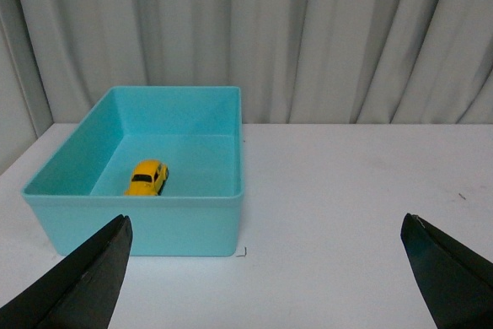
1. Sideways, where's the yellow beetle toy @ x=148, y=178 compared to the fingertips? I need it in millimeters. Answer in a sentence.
The sideways correction needed to align the end effector with the yellow beetle toy @ x=148, y=178 is 123 mm left.
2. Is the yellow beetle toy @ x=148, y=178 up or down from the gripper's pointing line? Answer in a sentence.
For pointing at the yellow beetle toy @ x=148, y=178, the required vertical shift in the tool frame is down.
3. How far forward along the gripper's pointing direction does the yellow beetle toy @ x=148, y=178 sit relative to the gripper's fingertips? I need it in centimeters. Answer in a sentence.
Only counting the approach direction, the yellow beetle toy @ x=148, y=178 is forward of the fingertip plane by 30.6 cm.
